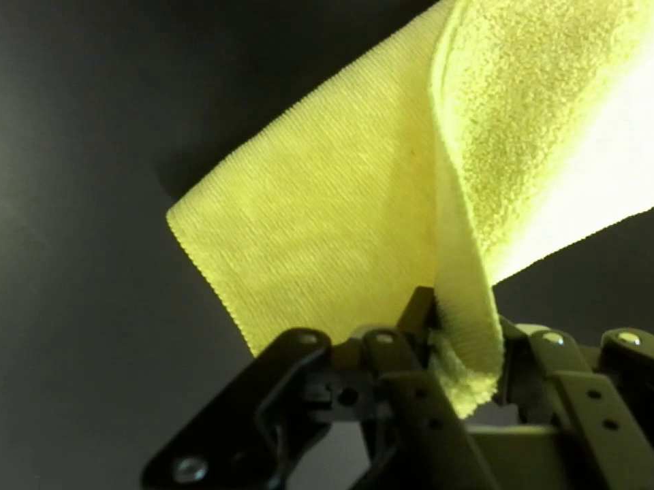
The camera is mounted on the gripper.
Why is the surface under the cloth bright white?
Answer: The surface under the cloth isn't white; it's dark, close to black or dark grey.
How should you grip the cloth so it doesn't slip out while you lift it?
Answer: Pinch a fold firmly
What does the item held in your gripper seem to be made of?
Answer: It seems to be made of a soft, fuzzy fabric, such as microfiber or terry cloth.
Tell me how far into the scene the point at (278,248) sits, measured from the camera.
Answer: 19.8 cm
